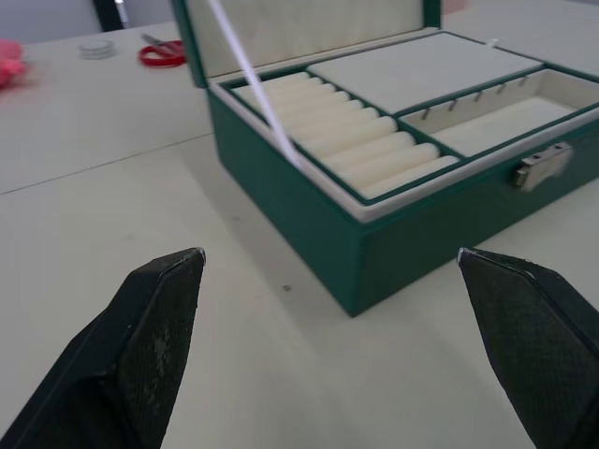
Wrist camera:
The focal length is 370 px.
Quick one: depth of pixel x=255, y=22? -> Depth: 271 millimeters.
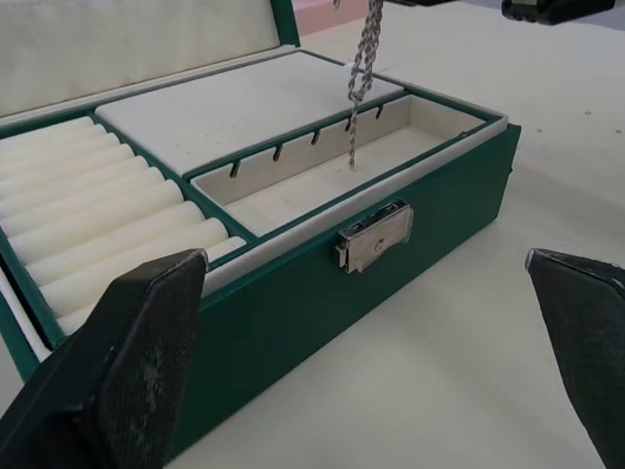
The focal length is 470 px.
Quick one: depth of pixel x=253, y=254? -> Depth: 145 millimeters.
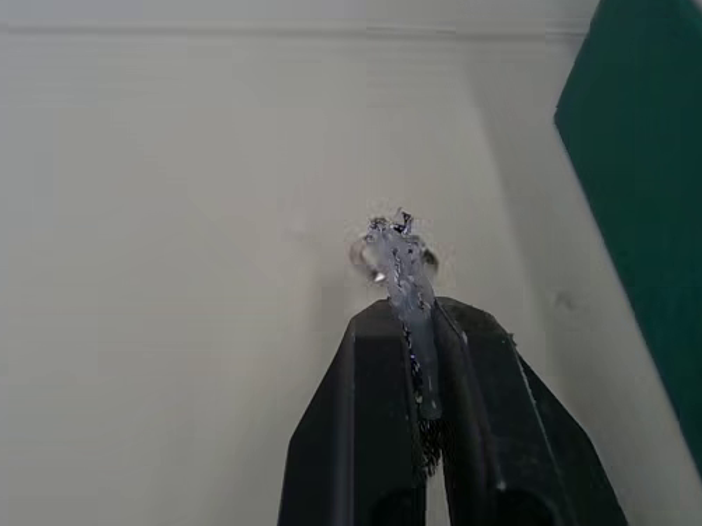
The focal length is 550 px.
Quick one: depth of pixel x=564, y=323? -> Depth: 136 millimeters.
